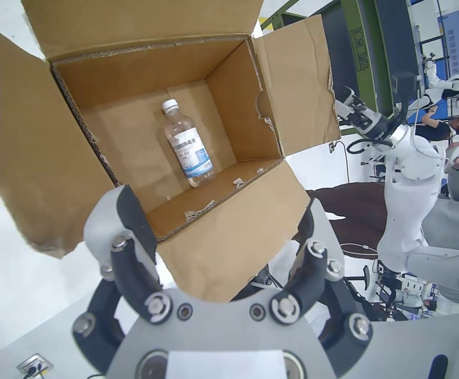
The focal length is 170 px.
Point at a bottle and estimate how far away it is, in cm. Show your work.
Position in the image: (182, 134)
Edge pixels: (166, 101), (206, 182)
Apparent size = sqrt((206 - 166)^2 + (182 - 101)^2) = 90 px
True size ≈ 17.7 cm
Distance = focal length * true size / apparent size = 170 * 17.7 / 90 = 33.4 cm
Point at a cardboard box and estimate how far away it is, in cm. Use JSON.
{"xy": [260, 102], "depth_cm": 32.9}
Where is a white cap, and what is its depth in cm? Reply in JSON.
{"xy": [171, 104], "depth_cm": 32.8}
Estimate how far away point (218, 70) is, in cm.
36.9
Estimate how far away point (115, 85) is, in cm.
25.9
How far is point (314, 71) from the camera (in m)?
0.306
